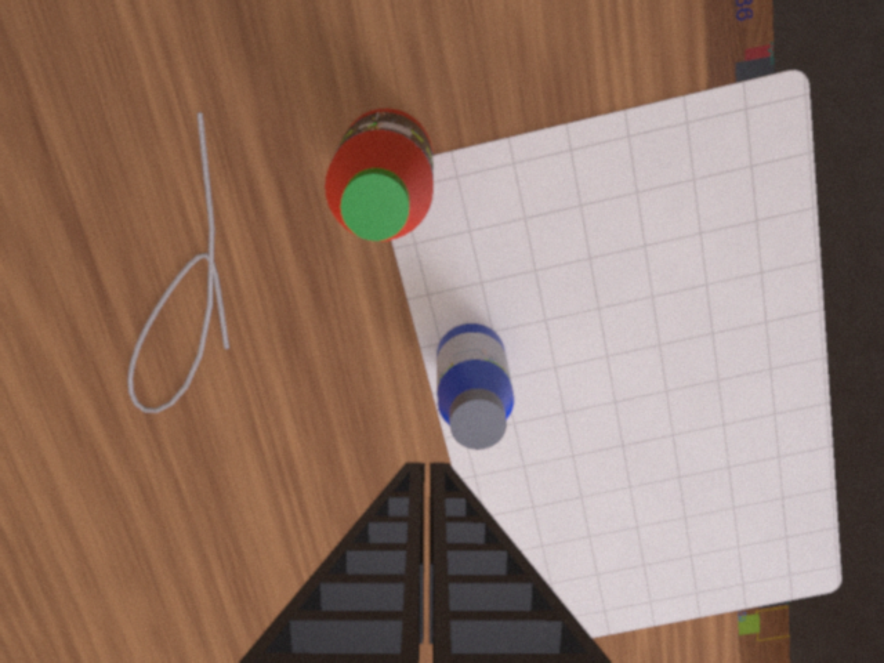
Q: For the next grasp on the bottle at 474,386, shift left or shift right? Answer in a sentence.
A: The bottle at 474,386 is positioned to the gripper's right.
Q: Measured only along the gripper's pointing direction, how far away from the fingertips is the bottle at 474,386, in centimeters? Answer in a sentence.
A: Along the tool axis, the bottle at 474,386 sits beyond the tool tip by 27.5 cm.
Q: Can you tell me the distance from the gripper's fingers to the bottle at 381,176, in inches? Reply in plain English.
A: Straight-line range from the fingertips to the bottle at 381,176: 9.1 in.
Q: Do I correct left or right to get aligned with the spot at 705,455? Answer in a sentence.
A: Horizontally, the spot at 705,455 is offset from the gripper to the right.
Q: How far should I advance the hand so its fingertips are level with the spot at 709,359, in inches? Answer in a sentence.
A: Depth-wise, along the approach, the spot at 709,359 lies in front of the fingers by 13.8 in.
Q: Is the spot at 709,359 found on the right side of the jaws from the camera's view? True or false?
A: true
